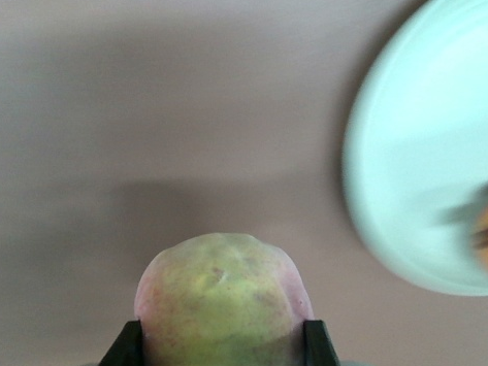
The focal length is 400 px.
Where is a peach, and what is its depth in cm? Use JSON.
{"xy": [223, 306], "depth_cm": 13.1}
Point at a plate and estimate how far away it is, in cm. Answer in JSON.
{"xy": [466, 105], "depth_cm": 26.0}
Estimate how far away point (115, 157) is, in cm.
26.8
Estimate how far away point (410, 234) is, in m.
0.292
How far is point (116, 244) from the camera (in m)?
0.293
